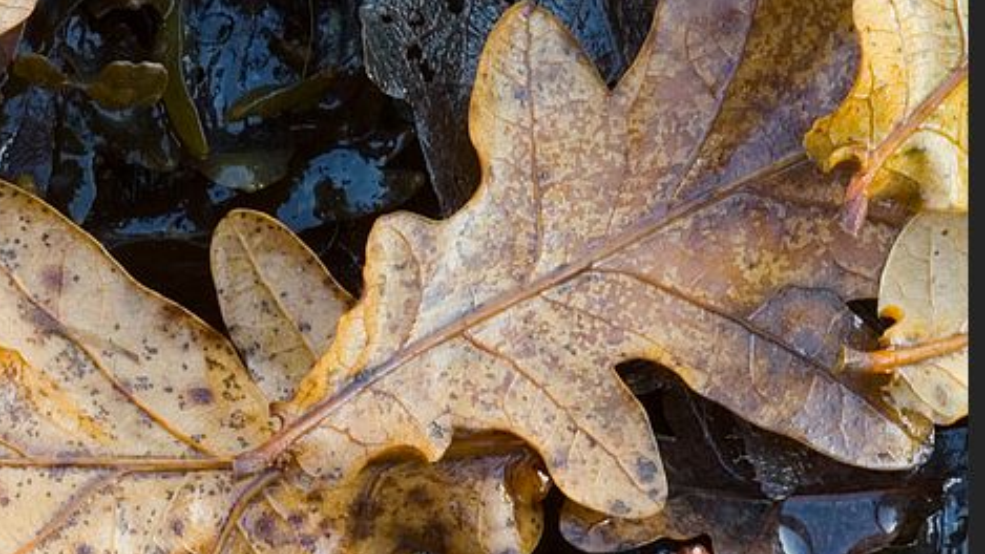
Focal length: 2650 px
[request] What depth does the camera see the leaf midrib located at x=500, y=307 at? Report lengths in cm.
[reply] 24.7 cm.
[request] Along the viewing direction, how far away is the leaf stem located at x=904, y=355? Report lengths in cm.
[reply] 24.4 cm.
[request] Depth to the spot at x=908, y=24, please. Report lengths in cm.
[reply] 24.1 cm.
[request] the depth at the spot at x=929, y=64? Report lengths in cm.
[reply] 24.1 cm.
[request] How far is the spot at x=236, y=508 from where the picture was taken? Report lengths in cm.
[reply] 24.5 cm.
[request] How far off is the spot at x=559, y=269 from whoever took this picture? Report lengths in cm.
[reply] 24.8 cm.
